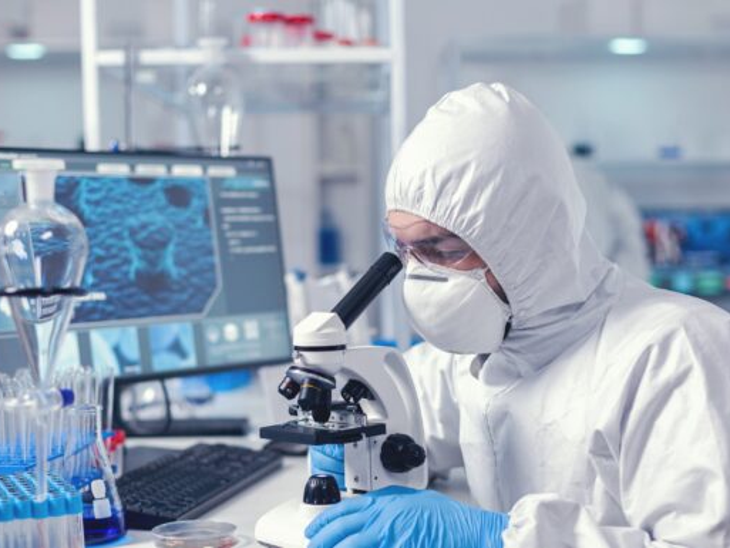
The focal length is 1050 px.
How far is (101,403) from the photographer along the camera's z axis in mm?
1382

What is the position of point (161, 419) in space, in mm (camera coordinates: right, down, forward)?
(-379, 271, 1975)

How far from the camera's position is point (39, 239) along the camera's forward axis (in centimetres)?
116

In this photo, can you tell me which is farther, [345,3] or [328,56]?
[345,3]

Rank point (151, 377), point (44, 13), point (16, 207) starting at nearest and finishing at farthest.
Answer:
point (16, 207)
point (151, 377)
point (44, 13)

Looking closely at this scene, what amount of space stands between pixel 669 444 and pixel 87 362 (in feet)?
2.65

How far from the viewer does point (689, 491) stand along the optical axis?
42.5 inches

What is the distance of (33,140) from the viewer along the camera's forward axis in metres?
4.65

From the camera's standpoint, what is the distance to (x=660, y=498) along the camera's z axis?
1099mm

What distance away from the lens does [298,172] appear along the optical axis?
4487mm

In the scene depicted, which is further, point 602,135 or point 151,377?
point 602,135

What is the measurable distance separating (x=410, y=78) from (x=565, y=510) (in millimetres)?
3623

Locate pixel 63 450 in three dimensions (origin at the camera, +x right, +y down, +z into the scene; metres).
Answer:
(-0.33, 0.19, 1.15)

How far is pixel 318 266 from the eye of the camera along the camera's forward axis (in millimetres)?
4528

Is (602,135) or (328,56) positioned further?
(602,135)

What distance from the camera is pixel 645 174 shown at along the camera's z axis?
4512 millimetres

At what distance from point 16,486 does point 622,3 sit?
4113 mm

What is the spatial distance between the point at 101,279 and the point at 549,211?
665mm

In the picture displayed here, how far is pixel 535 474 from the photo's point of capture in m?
1.33

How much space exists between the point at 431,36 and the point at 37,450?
12.5 ft

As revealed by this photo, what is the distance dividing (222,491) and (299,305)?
755mm

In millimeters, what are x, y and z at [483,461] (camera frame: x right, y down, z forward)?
(160, 254, 1424)

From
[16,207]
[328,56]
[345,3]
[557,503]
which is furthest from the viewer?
[345,3]
